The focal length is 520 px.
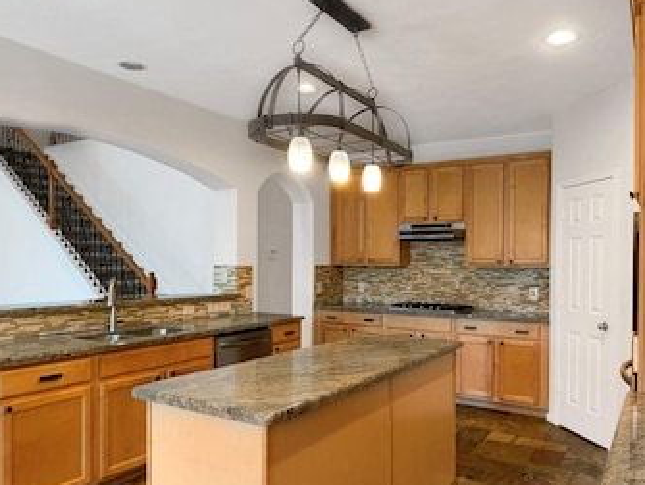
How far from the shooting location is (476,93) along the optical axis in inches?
153

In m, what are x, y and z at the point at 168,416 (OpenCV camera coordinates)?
(-0.57, 0.66, 1.95)

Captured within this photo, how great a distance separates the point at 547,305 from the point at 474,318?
789 mm

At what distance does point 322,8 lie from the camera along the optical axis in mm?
2580

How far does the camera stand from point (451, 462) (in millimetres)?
3116

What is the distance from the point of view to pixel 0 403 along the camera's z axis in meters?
2.60

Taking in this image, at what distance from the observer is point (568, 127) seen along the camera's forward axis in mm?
4132

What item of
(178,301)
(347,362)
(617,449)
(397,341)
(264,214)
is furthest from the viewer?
(264,214)

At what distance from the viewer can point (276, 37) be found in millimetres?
3011

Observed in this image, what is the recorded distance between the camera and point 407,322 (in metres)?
5.13

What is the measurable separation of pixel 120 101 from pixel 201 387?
8.39 feet

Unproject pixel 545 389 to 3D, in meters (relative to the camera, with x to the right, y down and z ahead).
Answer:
(1.98, 1.31, 4.41)

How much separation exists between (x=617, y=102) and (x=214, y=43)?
2693 mm

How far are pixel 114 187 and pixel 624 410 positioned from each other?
7.01m

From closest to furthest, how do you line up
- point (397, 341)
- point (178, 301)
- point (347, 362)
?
1. point (347, 362)
2. point (397, 341)
3. point (178, 301)

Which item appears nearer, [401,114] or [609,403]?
[609,403]

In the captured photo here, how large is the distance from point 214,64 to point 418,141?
8.50 feet

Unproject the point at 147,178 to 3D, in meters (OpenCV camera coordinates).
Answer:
(-2.26, -0.80, 7.04)

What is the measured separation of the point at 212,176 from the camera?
14.8 feet

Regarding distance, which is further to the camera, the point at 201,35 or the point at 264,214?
the point at 264,214

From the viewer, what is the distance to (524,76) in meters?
3.51

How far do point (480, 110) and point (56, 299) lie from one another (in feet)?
17.8

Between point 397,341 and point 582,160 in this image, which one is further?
point 582,160
